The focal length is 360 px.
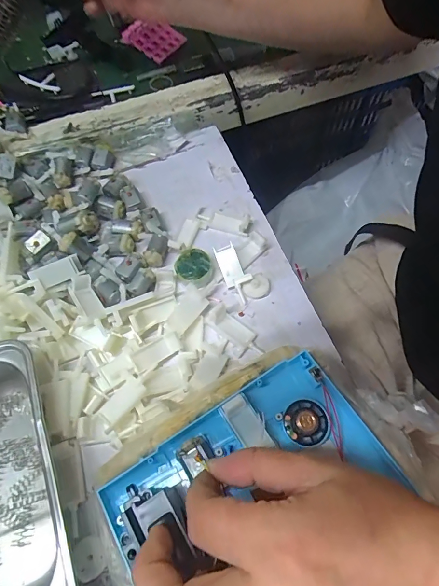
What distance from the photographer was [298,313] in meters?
0.312

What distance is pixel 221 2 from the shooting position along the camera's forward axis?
0.351 meters

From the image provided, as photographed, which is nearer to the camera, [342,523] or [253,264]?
[342,523]

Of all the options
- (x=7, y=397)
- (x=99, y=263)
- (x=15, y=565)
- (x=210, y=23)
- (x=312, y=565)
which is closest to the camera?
(x=312, y=565)

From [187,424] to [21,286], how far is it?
17.7 centimetres

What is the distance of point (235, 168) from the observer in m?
0.387

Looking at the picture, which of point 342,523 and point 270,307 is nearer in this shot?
point 342,523

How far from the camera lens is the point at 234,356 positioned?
11.67 inches

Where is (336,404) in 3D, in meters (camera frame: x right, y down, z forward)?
(0.078, 0.074, 0.241)

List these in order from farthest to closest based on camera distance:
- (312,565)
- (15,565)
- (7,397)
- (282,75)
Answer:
(282,75), (7,397), (15,565), (312,565)

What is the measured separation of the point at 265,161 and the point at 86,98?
0.579 metres

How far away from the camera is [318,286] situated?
42.5cm

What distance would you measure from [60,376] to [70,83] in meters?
0.363

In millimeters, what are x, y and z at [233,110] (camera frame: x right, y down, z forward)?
(17, -223, 440)

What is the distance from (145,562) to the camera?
158mm

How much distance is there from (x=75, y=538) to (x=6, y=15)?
0.576 m

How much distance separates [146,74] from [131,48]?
68mm

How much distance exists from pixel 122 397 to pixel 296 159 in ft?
2.959

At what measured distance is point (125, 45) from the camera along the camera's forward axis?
493 millimetres

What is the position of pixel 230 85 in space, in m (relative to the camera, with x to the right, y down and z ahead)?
(0.014, -0.248, 0.430)

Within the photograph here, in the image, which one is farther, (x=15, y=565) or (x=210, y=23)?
(x=210, y=23)

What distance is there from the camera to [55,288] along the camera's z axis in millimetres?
304

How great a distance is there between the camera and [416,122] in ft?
2.033
